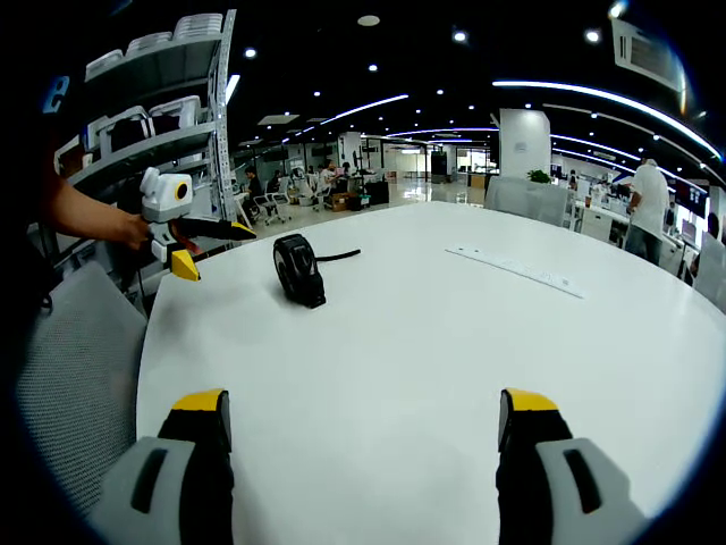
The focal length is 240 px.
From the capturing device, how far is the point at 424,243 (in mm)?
527

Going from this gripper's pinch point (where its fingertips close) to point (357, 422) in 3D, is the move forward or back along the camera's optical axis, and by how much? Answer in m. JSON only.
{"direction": "forward", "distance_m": 0.039}

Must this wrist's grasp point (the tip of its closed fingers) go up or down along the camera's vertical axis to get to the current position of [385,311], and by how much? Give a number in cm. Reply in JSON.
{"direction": "up", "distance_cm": 2.3}

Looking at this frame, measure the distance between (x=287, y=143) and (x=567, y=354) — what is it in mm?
6778

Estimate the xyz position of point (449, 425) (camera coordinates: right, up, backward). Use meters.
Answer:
(0.064, -0.112, -0.155)

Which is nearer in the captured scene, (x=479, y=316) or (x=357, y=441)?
(x=357, y=441)

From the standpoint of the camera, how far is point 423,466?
0.127 metres

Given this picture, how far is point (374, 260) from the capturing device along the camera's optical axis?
454mm

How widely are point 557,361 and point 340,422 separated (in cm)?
22.8

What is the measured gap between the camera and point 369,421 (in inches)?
6.52

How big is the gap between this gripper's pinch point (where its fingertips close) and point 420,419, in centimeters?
7.1

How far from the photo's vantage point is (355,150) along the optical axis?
5.592 meters

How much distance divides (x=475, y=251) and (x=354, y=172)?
542.6 cm

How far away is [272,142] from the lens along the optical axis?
205.62 inches

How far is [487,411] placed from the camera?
160 mm

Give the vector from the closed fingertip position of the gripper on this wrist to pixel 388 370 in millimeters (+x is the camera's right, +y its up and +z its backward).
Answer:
(16, -22, -88)

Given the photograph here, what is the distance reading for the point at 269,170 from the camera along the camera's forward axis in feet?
17.857

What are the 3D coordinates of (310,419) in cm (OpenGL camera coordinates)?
(-4.6, -11.2, -16.8)

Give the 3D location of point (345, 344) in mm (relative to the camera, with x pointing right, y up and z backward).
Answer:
(-24, -68, -251)

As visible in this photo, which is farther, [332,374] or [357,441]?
[332,374]

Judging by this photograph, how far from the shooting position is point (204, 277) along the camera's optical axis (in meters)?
0.438

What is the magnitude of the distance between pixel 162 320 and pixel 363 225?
57.7 cm

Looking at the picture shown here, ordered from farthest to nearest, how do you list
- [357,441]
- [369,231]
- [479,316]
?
[369,231] > [479,316] > [357,441]

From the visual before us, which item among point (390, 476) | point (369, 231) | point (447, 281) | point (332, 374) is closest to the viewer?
point (390, 476)

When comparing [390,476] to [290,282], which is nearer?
[390,476]

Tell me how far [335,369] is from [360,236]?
0.424 m

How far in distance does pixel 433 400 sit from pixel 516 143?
19.836ft
